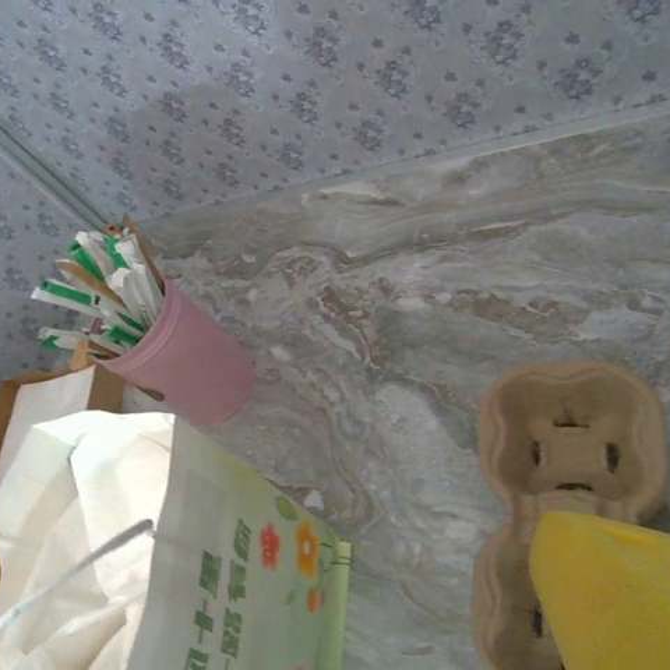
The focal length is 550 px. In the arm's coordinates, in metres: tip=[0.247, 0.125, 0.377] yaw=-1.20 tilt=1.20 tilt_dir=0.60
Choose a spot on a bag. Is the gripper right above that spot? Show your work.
Bag: at (215, 560)
Spot straight below the gripper: below the image
Gap right in the image ≈ -0.121 m
Gap up in the image ≈ 0.058 m
Image right, in the arm's axes = (cos(yaw), sin(yaw)) = (cos(-1.20), sin(-1.20)) = (0.362, -0.932)
Image up, in the arm's axes = (-sin(yaw), cos(yaw)) = (0.932, 0.362)
Move = gap right × image right + gap up × image up = -0.121 × (0.362, -0.932) + 0.058 × (0.932, 0.362) = (0.010, 0.134) m
Goal = tip + move = (0.247, 0.125) + (0.010, 0.134) = (0.257, 0.259) m
Length of the move = √(0.010² + 0.134²) = 0.134 m
Lined up (within 0.02 m)? 0.134 ≥ 0.02, so no
